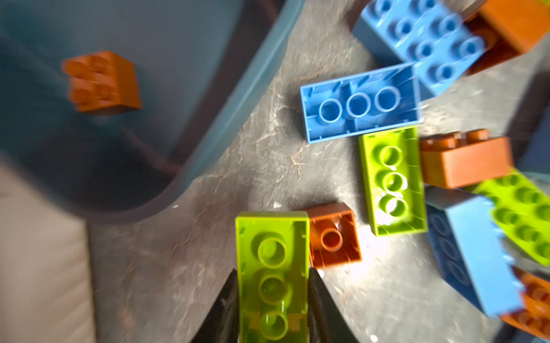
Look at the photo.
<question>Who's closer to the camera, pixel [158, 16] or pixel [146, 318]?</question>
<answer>pixel [158, 16]</answer>
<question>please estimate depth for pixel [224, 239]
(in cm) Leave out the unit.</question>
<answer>15.1</answer>
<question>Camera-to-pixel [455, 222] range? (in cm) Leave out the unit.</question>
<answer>10.5</answer>
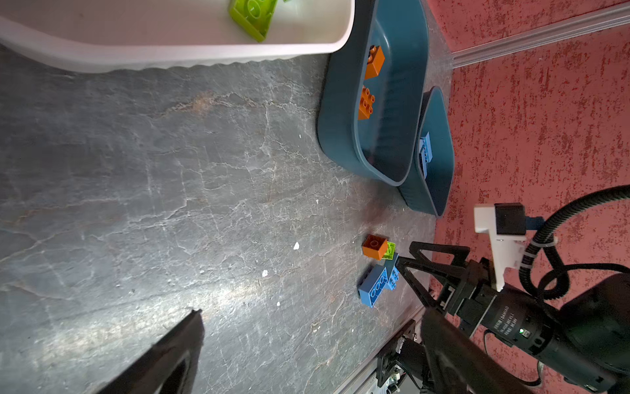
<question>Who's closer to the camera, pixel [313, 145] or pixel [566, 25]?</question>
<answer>pixel [313, 145]</answer>
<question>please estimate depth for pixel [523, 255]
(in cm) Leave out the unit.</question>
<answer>24.1</answer>
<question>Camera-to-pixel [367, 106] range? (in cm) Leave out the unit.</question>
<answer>31.2</answer>
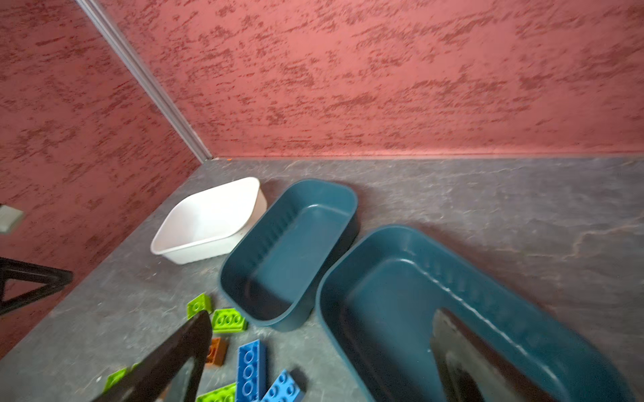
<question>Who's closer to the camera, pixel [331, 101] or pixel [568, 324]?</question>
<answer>pixel [568, 324]</answer>
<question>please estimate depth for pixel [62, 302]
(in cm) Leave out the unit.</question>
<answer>56.0</answer>
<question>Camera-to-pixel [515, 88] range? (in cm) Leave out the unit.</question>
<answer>35.9</answer>
